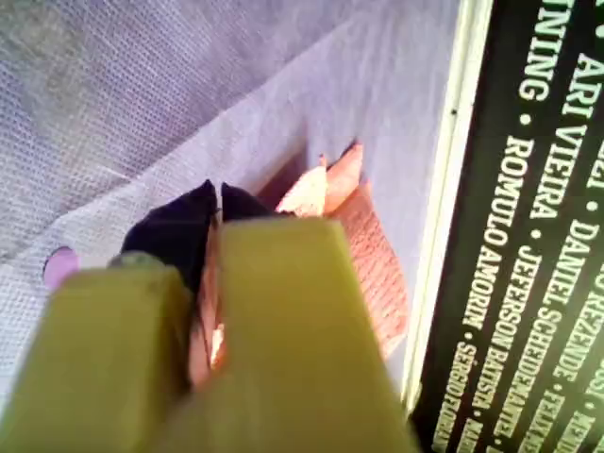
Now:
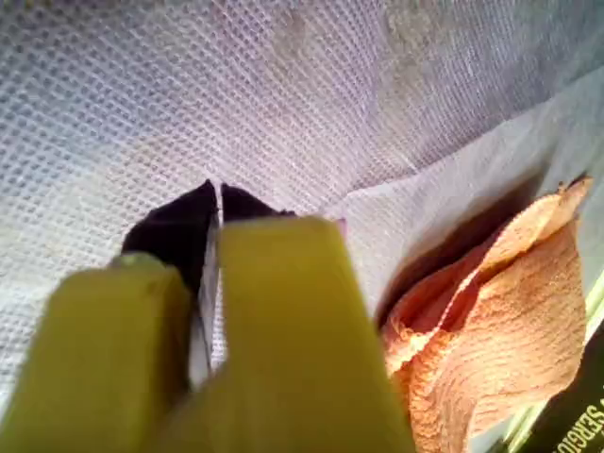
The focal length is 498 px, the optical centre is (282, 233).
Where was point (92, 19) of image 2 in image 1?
out of view
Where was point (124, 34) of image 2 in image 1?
out of view
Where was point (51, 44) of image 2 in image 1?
out of view
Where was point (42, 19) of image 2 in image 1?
out of view
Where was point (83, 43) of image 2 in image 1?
out of view
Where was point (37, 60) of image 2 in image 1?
out of view
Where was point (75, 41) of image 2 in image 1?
out of view
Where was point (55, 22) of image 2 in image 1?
out of view
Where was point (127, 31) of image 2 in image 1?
out of view
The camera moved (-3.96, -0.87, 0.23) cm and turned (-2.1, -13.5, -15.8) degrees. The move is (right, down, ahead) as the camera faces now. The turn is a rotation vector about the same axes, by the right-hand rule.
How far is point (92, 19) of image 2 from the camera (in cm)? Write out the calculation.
Same point in image 1: out of view, so can't triangulate
Depth by eye ≈ 6.6 cm
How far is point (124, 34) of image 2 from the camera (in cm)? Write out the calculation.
Same point in image 1: out of view, so can't triangulate
Depth by eye ≈ 6.9 cm
